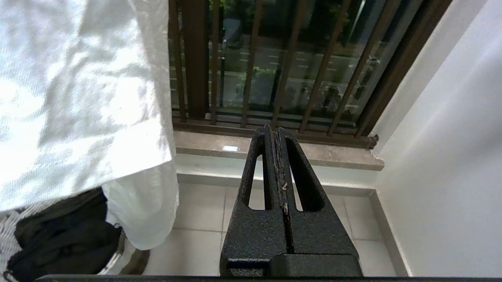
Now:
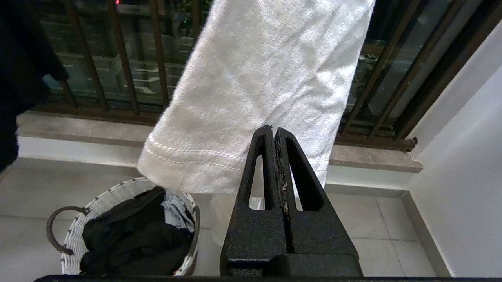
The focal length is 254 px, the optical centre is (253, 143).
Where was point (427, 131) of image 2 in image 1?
[386, 128]
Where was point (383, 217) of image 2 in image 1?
[348, 216]
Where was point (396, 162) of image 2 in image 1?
[357, 159]
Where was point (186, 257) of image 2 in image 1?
[114, 255]
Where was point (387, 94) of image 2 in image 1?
[344, 89]
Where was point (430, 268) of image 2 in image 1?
[391, 267]
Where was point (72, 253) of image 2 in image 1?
[1, 251]
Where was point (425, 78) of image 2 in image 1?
[381, 73]
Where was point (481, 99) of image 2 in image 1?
[432, 93]
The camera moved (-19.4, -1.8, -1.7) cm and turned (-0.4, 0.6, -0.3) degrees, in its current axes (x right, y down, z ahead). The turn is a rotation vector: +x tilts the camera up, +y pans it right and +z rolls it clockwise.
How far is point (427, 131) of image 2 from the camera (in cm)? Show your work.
Match in image 1: (386, 128)
Lens distortion: small
Corrected for the turn = (386, 128) rotated by (0.4, -0.6, 0.3) degrees = (383, 127)
Shift in x = 383 - 427 = -44 px
Pixels from centre = 383 - 253 = 130 px
Depth = (focal length · move right - pixels from centre · move ahead) / shift = (254 · (-19.4) - 130 · (-1.7)) / (-44) = (-4927.6 - (-221)) / (-44) = -4706.6 / (-44) = 107.0 cm
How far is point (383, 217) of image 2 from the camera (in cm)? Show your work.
Match in image 1: (348, 216)
Lens distortion: small
Corrected for the turn = (348, 216) rotated by (0.4, -0.6, 0.3) degrees = (344, 214)
Shift in x = 344 - 383 = -39 px
Pixels from centre = 344 - 253 = 91 px
Depth = (focal length · move right - pixels from centre · move ahead) / shift = (254 · (-19.4) - 91 · (-1.7)) / (-39) = (-4927.6 - (-154.7)) / (-39) = -4772.9 / (-39) = 122.4 cm
